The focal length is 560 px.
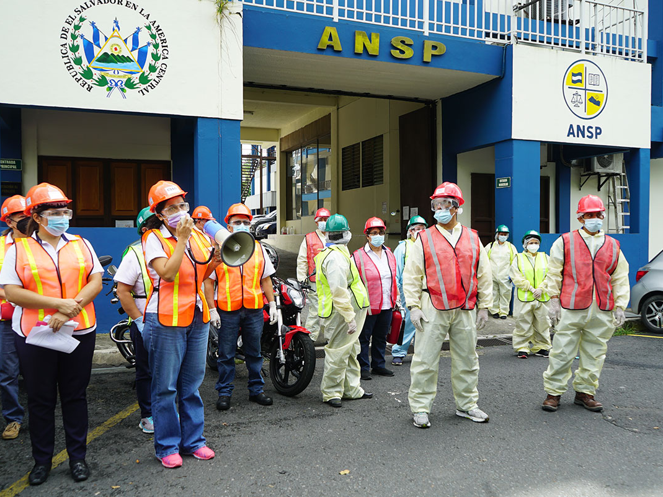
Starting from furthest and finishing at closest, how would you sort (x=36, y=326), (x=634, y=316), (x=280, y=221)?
(x=280, y=221), (x=634, y=316), (x=36, y=326)

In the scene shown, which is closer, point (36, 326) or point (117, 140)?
point (36, 326)

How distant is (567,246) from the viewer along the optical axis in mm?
5530

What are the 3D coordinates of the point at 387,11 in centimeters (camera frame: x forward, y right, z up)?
(1112, 113, 474)

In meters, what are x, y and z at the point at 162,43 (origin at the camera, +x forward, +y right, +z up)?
(8.60, -2.60, 3.15)

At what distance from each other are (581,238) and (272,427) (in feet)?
11.4

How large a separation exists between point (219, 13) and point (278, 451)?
7006 millimetres

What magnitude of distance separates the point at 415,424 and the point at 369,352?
3.25 metres

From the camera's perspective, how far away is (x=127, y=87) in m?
8.44

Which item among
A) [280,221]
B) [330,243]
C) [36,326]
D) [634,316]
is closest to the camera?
[36,326]

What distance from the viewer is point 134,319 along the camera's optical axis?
419 centimetres

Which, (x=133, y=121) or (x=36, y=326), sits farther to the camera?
(x=133, y=121)

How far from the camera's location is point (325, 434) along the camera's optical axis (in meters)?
4.73

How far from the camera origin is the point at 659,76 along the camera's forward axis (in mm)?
12851

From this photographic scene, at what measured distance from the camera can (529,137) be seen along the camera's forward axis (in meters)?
11.0

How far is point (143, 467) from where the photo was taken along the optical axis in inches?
159

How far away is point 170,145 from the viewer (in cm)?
1138

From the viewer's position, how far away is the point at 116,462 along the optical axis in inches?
163

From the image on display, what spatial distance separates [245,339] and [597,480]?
3.28 m

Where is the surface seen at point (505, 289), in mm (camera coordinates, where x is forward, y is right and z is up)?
(10835, 3396, -803)

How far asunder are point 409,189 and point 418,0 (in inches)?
171

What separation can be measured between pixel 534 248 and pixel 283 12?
5.98 metres

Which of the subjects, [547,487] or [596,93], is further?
[596,93]
